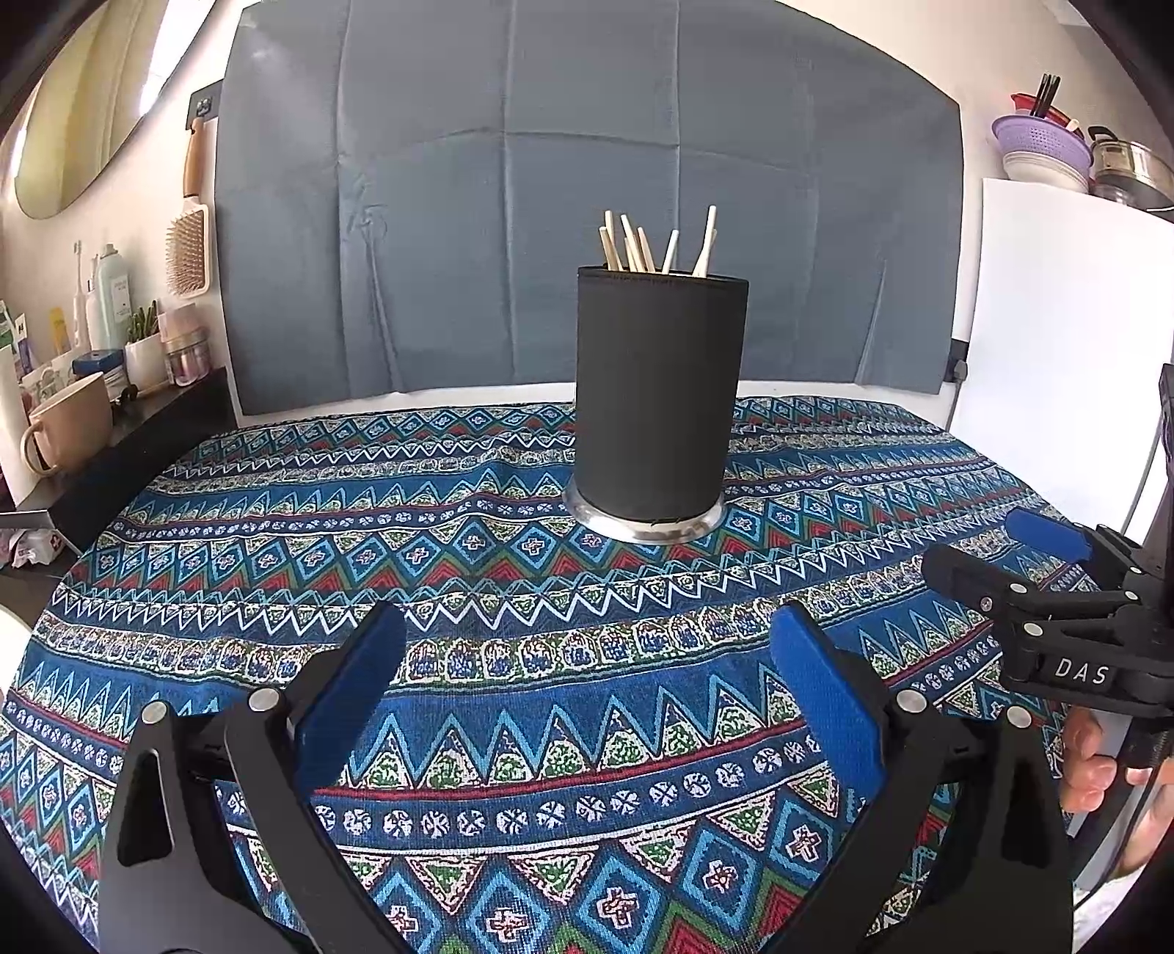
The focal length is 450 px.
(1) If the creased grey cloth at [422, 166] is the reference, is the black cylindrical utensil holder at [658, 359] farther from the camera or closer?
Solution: Closer
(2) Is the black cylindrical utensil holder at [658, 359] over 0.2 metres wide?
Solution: No
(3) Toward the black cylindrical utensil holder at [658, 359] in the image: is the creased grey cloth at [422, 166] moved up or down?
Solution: Down
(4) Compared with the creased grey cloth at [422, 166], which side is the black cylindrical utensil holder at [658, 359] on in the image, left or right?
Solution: Right
